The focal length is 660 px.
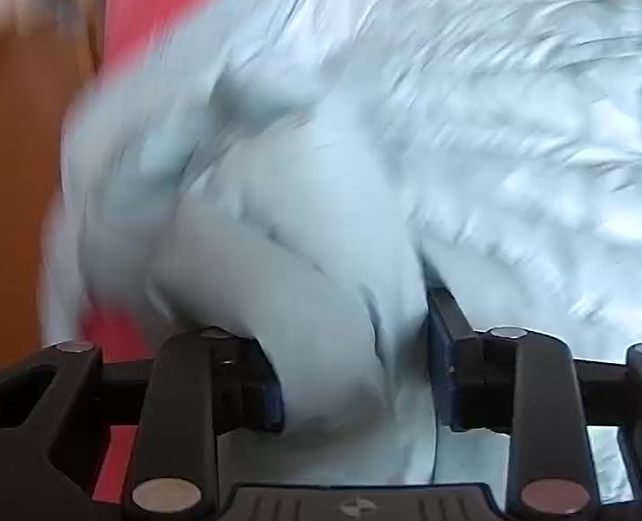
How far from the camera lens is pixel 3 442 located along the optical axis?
6.9 centimetres

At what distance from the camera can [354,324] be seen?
0.376ft

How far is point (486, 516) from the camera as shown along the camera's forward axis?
0.196 feet

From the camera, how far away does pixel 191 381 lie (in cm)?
8.7

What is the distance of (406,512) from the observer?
0.062 metres

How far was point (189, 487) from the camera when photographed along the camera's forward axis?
6.6 centimetres
